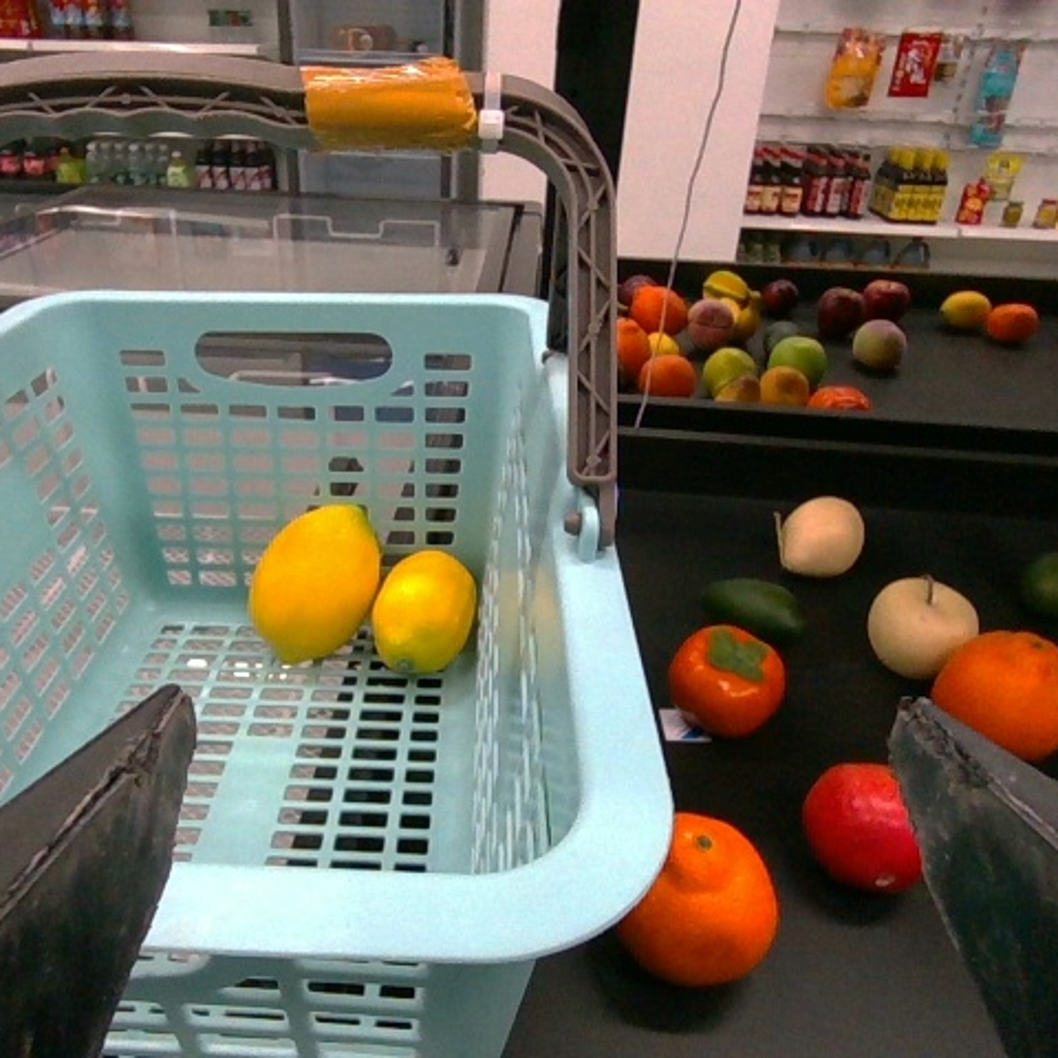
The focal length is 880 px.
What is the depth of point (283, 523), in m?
0.51
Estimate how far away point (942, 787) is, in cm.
9.2
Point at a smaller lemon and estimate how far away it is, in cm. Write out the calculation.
Position in the image: (424, 611)
Edges: (423, 552), (423, 673)
Apparent size = 673 - 552 = 121 px
Real size ≈ 6.7 cm
Depth = focal length · real size / apparent size = 880 · 6.7 / 121 = 48.7 cm
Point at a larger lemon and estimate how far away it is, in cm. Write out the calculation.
Position in the image: (316, 583)
Edges: (315, 510), (315, 657)
Apparent size = 657 - 510 = 147 px
Real size ≈ 8.0 cm
Depth = focal length · real size / apparent size = 880 · 8.0 / 147 = 47.9 cm
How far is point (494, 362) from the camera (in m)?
0.47
